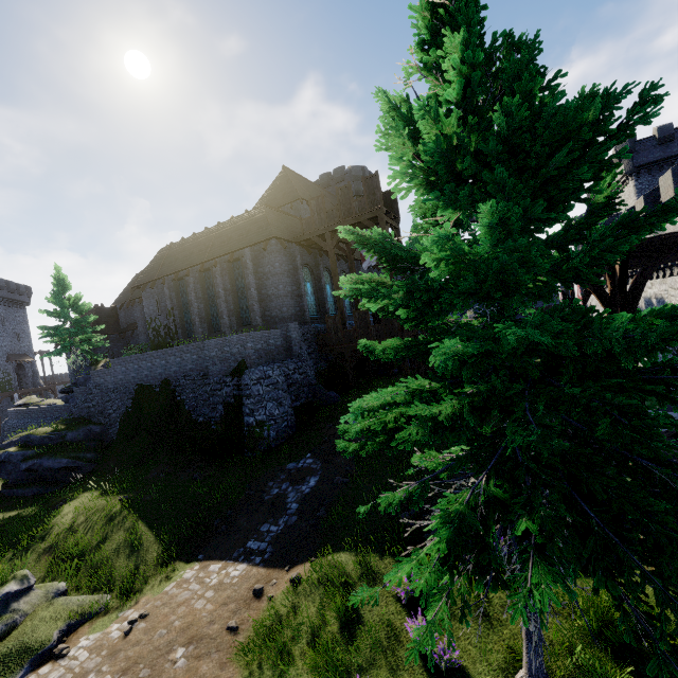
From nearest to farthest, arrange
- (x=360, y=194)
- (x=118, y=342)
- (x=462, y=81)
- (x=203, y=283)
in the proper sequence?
1. (x=462, y=81)
2. (x=203, y=283)
3. (x=118, y=342)
4. (x=360, y=194)

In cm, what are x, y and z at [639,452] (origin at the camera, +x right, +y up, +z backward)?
(342, -130, -387)

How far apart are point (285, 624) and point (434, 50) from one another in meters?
11.4

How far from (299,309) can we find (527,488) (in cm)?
2143

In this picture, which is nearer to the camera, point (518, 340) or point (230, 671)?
point (518, 340)

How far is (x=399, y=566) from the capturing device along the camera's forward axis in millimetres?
3566

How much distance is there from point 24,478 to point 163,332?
43.1 ft

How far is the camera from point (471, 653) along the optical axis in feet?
20.6

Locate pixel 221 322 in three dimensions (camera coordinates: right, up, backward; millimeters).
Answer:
(-8654, 1214, -25062)

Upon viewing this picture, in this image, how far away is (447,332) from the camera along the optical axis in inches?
211

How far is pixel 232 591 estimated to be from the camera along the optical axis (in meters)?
9.34

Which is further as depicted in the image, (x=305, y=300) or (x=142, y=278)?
(x=142, y=278)

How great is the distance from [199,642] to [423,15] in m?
13.1

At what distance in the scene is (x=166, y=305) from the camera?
28.1 m

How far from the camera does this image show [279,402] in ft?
57.1

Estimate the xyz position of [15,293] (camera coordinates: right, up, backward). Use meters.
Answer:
(-51.82, 7.21, -54.28)

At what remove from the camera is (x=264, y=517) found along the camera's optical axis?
39.6 ft

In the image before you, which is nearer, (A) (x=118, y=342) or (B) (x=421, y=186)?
(B) (x=421, y=186)

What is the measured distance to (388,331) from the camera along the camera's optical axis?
21.2m

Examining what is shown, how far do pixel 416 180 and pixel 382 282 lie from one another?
53.6 inches

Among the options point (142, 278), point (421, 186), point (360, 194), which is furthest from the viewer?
point (360, 194)

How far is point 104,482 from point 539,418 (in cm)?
2268

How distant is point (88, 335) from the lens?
1156 inches
